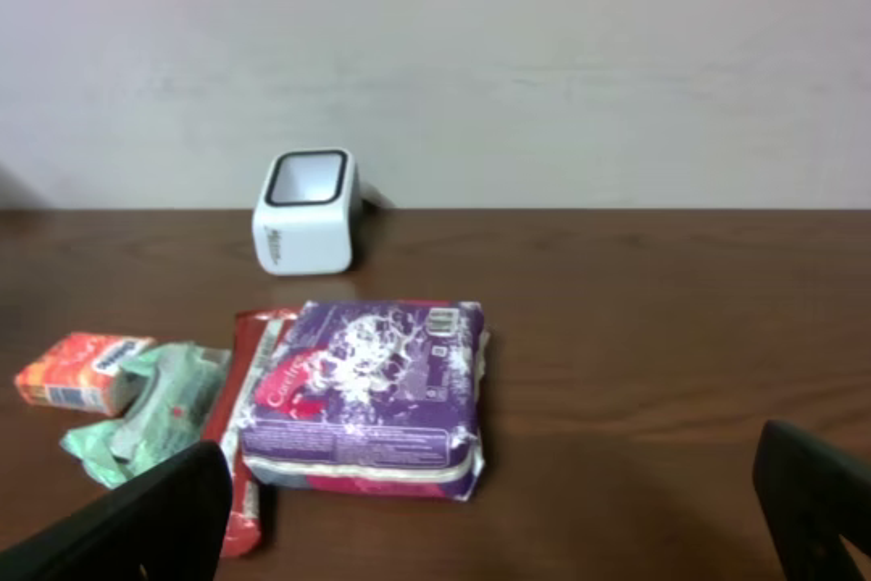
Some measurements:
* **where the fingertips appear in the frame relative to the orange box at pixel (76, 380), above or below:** Below.
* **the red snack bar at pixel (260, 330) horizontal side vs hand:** Left.
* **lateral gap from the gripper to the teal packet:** Left by 18.6 cm.
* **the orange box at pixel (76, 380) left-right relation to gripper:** Left.
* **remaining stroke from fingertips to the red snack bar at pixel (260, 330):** 22.9 cm.
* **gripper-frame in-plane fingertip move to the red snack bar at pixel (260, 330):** Left by 14.6 cm / down by 9.7 cm.
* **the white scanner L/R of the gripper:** Left.
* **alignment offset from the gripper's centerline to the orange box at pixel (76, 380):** Left by 25.9 cm / down by 12.0 cm.
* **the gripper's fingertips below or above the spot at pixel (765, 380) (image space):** Below.
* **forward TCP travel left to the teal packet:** 13.7 cm.
